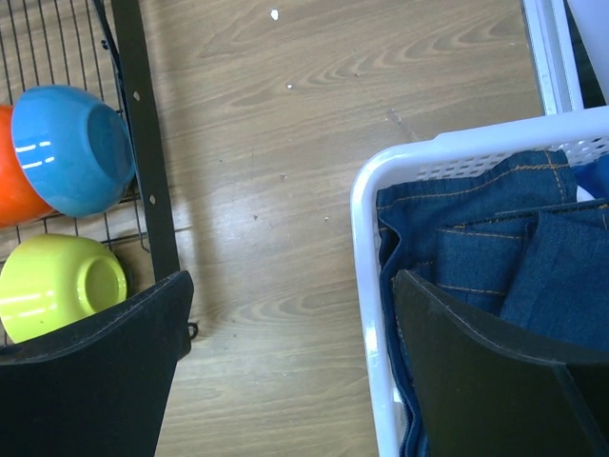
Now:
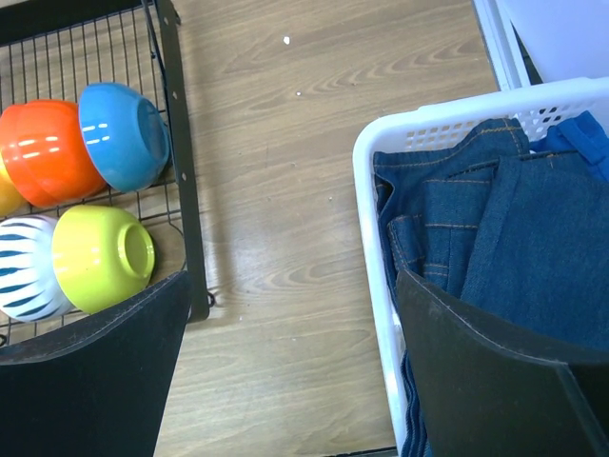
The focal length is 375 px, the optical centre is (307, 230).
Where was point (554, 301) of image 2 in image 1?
hidden
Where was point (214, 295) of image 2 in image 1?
[197, 324]
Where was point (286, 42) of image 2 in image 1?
[274, 17]
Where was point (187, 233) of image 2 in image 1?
[157, 266]
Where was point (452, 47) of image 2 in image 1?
[483, 26]
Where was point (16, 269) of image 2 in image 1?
out of view
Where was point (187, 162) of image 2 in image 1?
[157, 177]
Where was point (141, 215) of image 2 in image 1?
[109, 233]
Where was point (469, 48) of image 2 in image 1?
[505, 28]
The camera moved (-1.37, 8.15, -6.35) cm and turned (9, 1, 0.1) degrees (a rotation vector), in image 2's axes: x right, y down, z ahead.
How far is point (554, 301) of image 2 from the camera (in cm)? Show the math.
Match in image 1: hidden, so can't triangulate
Depth: about 28.2 cm
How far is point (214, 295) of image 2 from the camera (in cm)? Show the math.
Match in image 1: (197, 324)
Lens distortion: small
With the camera's turn undone = (197, 324) rotated by (-9, -1, -0.1) degrees = (184, 391)
Shift in y = 391 - 295 = 96 px
Pixels from centre = 391 - 230 = 161 px
Depth = (focal length * move down - pixels from centre * move ahead) / shift = (375 * 8.15 - 161 * (-6.35)) / 96 = (3056.25 - (-1022.35)) / 96 = 4078.6 / 96 = 42.5 cm
